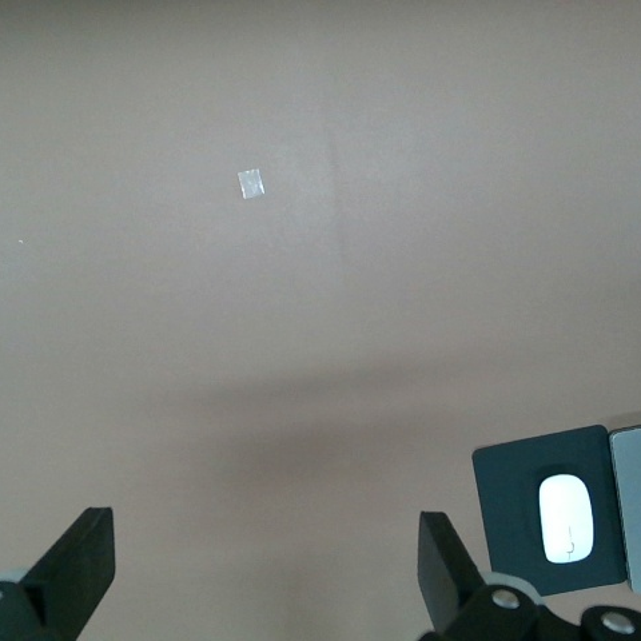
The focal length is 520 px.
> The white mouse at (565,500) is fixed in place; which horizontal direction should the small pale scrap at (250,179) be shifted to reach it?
right
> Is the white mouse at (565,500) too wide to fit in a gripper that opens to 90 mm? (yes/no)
no
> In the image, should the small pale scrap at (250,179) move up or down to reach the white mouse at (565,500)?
down
